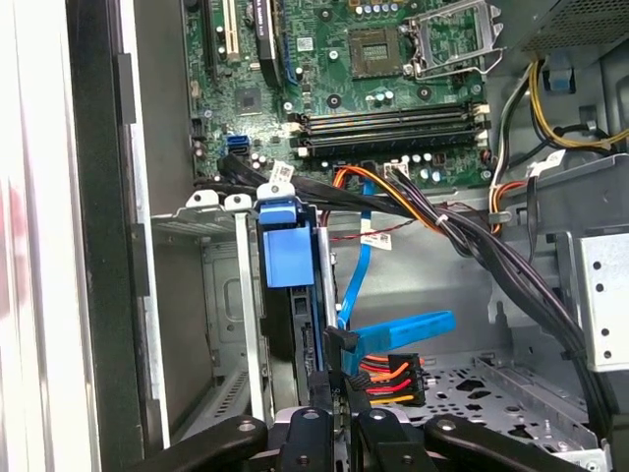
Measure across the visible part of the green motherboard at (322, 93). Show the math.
Physical span ≈ 24.3 cm
Edges: (190, 93), (484, 93)
Span in pixels = 484 - 190 = 294 px
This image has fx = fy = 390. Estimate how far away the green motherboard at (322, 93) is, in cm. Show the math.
Depth = focal length * physical span / span in pixels = 390 * 24.3 / 294 = 32.2 cm
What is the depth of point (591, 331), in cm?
17.5
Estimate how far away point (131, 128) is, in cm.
17.1
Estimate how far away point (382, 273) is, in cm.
33.6
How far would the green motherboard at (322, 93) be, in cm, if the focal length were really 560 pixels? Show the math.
Depth = focal length * physical span / span in pixels = 560 * 24.3 / 294 = 46.3 cm
